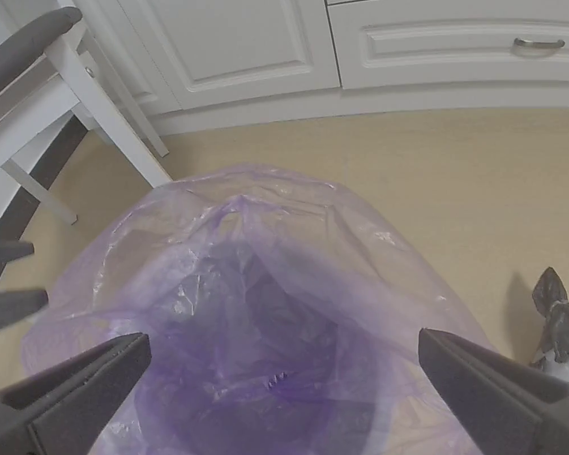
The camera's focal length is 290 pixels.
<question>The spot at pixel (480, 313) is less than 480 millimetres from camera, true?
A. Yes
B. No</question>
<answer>A</answer>
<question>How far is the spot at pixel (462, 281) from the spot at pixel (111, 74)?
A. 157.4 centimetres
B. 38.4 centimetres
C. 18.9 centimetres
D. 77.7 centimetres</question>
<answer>D</answer>
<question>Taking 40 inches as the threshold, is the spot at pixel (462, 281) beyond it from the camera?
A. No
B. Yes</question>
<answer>A</answer>
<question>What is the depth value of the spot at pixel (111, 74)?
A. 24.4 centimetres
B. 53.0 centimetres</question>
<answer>B</answer>
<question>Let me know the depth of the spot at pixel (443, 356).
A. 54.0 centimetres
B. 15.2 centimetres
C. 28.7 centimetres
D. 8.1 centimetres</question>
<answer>D</answer>
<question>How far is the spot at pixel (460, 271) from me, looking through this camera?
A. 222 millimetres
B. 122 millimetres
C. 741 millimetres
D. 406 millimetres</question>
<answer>D</answer>
